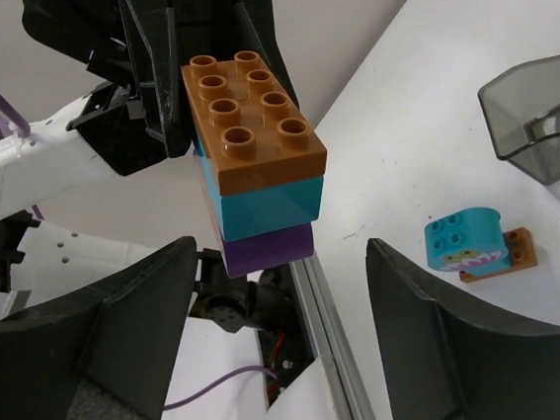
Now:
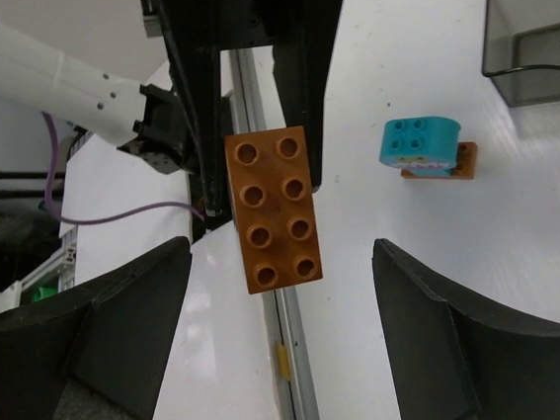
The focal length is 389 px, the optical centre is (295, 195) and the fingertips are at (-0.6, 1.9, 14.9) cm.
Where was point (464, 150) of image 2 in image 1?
[515, 238]
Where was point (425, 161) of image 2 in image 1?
[474, 255]
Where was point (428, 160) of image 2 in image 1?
[476, 253]
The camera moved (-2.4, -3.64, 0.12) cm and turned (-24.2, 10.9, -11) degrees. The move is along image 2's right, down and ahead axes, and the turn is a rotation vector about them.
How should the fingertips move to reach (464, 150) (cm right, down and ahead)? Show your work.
Match in image 1: (515, 238)
Lens distortion: small
With the camera's turn undone = (515, 238) rotated by (24.2, -10.9, 11) degrees = (433, 106)
Parallax in y = 106 - 150 = -44 px
Pixels from centre = 106 - 195 = -89 px
Depth = (focal length × move down - pixels from centre × move ahead) / parallax = (389 × (-3.64) - (-89) × 0.12) / (-44) = (-1415.96 - (-10.68)) / (-44) = -1405.28 / (-44) = 31.9 cm
Right of the camera = (x - centre x) × depth / focal length = (464 - 295) × 31.9 / 389 = 13.9 cm
Down from the camera = (y - centre y) × depth / focal length = (150 - 195) × 31.9 / 389 = -3.7 cm
Offset = (right, down, depth) - fingertips = (13.9, -3.7, 31.9) - (-0.6, 1.9, 14.9) = (14.5, -5.6, 17.0) cm
Between the fingers? no
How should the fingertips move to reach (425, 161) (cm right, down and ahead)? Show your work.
Match in image 1: (474, 255)
Lens distortion: small
With the camera's turn undone = (474, 255) rotated by (24.2, -10.9, 11) degrees = (393, 115)
Parallax in y = 115 - 161 = -46 px
Pixels from centre = 115 - 195 = -80 px
Depth = (focal length × move down - pixels from centre × move ahead) / parallax = (389 × (-3.64) - (-80) × 0.12) / (-46) = (-1415.96 - (-9.6)) / (-46) = -1406.36 / (-46) = 30.6 cm
Right of the camera = (x - centre x) × depth / focal length = (425 - 295) × 30.6 / 389 = 10.2 cm
Down from the camera = (y - centre y) × depth / focal length = (161 - 195) × 30.6 / 389 = -2.7 cm
Offset = (right, down, depth) - fingertips = (10.2, -2.7, 30.6) - (-0.6, 1.9, 14.9) = (10.8, -4.6, 15.7) cm
Between the fingers? no
